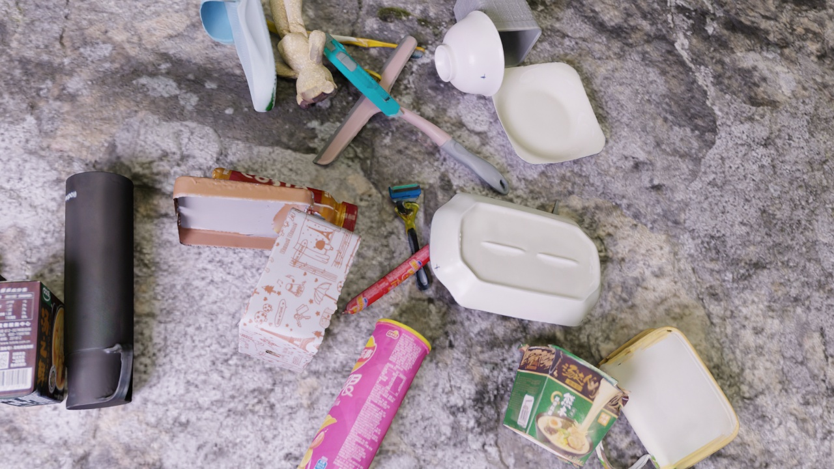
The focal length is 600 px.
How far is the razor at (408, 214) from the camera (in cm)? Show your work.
Edge pixels: (407, 184), (421, 290)
Physical size across the view ≈ 14.0 cm
Size in the image = √((421 - 407)² + (290 - 184)²) = 107 px
Distance from the camera = focal length × physical size / size in the image = 600 × 14.0 / 107 = 78.5 cm
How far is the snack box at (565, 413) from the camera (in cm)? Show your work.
Edge pixels: (519, 348), (622, 407)
Physical size across the view ≈ 14.1 cm
Size in the image = √((622 - 519)² + (407 - 348)²) = 119 px
Distance from the camera = focal length × physical size / size in the image = 600 × 14.1 / 119 = 71.1 cm
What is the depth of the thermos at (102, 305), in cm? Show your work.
Edge pixels: (99, 171), (97, 407)
Physical size across the view ≈ 24.7 cm
Size in the image = √((99 - 97)² + (407 - 171)²) = 236 px
Distance from the camera = focal length × physical size / size in the image = 600 × 24.7 / 236 = 62.8 cm
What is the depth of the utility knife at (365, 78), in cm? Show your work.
Edge pixels: (325, 41), (397, 116)
Physical size across the view ≈ 13.9 cm
Size in the image = √((397 - 325)² + (116 - 41)²) = 104 px
Distance from the camera = focal length × physical size / size in the image = 600 × 13.9 / 104 = 80.2 cm
